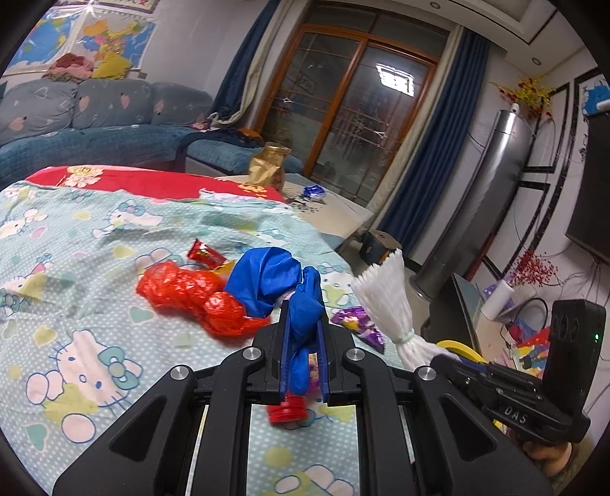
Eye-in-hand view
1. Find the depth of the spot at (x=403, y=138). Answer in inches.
Approx. 81.6 inches.
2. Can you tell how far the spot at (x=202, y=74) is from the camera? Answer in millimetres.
Approx. 2333 millimetres.
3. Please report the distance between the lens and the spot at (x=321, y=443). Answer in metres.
Approx. 0.155 metres.
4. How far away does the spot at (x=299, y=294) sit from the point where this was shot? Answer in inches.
Approx. 4.4 inches.
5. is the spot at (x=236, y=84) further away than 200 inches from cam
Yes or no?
No.
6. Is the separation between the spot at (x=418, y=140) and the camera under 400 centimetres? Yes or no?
Yes.
